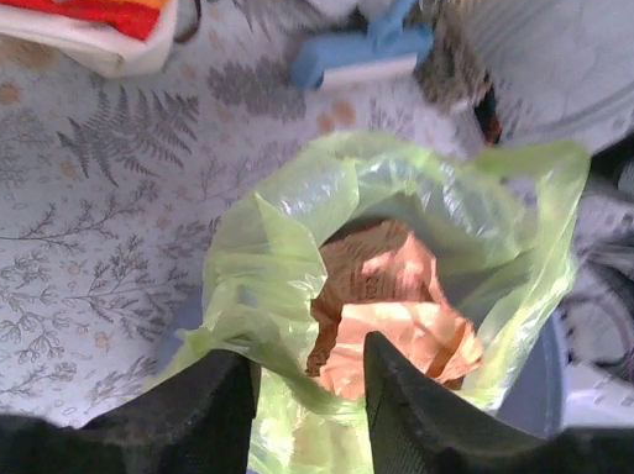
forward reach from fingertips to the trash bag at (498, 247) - 140 mm
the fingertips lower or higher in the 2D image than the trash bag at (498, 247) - lower
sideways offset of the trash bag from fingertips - 121 mm to the right
